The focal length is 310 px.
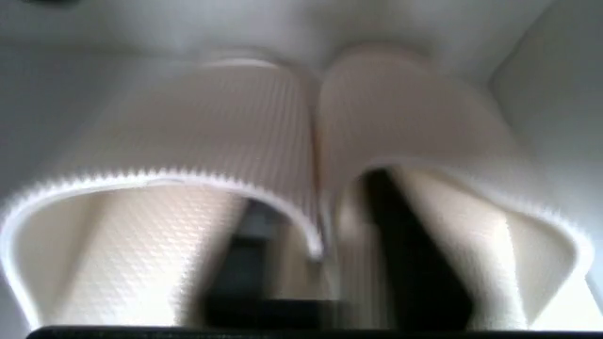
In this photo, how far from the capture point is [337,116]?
12.0 cm

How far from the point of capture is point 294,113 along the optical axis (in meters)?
0.121

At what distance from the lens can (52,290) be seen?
106 millimetres
